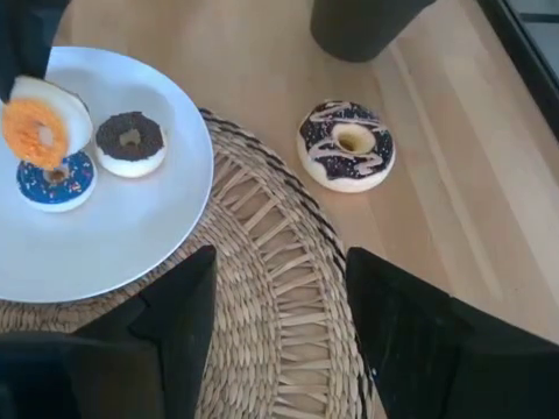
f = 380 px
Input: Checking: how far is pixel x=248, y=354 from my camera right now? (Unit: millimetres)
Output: Approx. 245mm
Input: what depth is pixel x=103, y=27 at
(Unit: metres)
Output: Approx. 0.334m
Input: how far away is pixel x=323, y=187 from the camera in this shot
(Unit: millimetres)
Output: Approx. 319mm
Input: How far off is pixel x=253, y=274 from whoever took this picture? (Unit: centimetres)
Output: Approx. 26.8cm
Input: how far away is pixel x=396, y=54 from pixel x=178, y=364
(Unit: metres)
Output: Approx. 0.425m
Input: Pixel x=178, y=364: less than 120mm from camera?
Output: Yep
